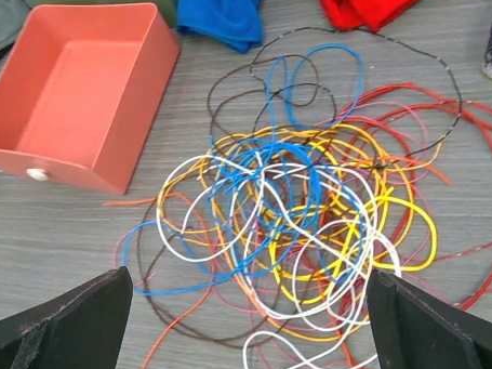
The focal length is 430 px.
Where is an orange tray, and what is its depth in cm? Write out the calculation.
Position in the image: (66, 117)
Opposite edges: (39, 180), (106, 5)
Size in the image = √((106 − 39)² + (180 − 5)²) = 187 px
Actual size ≈ 20.8 cm
Depth = focal length × actual size / size in the image = 430 × 20.8 / 187 = 47.8 cm
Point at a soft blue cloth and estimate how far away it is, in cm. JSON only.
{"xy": [217, 3], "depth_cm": 43.6}
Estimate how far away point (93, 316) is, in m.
0.117
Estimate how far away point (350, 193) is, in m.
0.343
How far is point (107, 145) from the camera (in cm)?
40.1
